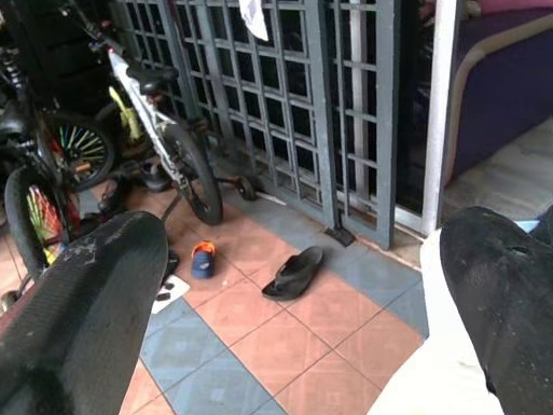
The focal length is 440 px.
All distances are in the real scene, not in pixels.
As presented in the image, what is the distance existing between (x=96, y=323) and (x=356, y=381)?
3.165ft

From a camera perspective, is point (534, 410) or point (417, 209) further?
point (417, 209)

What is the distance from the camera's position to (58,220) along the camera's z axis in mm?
1240

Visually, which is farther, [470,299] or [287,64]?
[287,64]

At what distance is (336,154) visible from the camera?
4.164 feet

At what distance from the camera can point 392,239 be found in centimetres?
121.5

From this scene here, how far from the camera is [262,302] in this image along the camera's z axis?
116.7 centimetres

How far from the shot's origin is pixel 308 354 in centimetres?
101.6

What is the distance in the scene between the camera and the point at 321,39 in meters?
1.08

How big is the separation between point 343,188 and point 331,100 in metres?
0.27

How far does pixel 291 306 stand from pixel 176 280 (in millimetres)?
365

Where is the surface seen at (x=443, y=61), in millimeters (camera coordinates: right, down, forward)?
(396, -344, 1034)

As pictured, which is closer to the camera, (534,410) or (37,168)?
(534,410)

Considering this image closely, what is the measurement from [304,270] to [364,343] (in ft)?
0.87

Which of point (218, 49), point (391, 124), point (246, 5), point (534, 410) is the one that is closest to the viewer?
point (534, 410)

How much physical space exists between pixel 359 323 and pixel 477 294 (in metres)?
1.03

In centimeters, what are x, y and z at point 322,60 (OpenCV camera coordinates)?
(11.8, -36.7, 110.1)

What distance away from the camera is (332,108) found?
118.4cm

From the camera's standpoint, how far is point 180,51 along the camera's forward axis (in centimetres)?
165.6

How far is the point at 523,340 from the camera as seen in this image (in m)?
0.07

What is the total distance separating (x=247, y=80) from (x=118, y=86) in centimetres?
61.1

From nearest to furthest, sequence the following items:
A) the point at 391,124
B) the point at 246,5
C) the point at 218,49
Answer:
the point at 391,124 → the point at 246,5 → the point at 218,49

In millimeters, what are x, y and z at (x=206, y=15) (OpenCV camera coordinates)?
(-228, -631, 1448)
